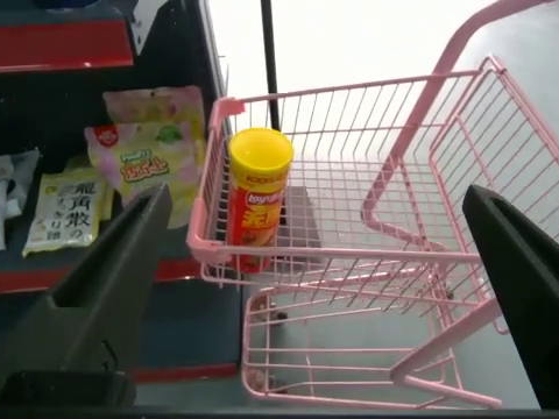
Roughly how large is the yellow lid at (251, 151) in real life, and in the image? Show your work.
Actual size ≈ 6.5 cm
Endpoints: (230, 151), (292, 151)
Apparent size = 292 - 230 = 62 px
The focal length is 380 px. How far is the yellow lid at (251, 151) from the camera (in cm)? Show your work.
Depth = focal length * actual size / apparent size = 380 * 6.5 / 62 = 39.8 cm
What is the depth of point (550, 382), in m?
0.082
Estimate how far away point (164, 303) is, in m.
1.039
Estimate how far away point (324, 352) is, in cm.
103.6
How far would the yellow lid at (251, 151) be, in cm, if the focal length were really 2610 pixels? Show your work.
Depth = focal length * actual size / apparent size = 2610 * 6.5 / 62 = 273.6 cm
